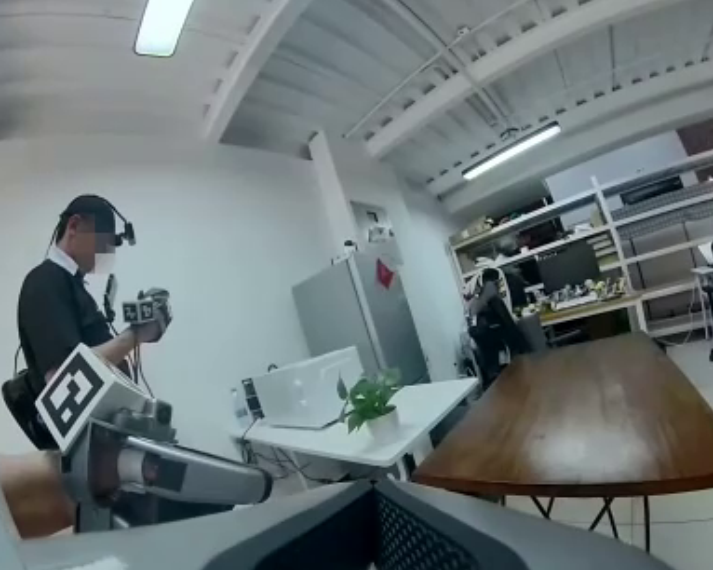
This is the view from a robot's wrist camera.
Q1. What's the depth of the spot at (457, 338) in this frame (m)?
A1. 3.118 m

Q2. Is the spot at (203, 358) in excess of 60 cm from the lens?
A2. Yes

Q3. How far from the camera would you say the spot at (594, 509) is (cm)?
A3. 73.9 cm

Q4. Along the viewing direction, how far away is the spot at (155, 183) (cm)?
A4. 161.1 cm

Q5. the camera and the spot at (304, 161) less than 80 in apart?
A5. No

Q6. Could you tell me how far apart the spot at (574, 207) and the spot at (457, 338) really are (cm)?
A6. 216.8 cm

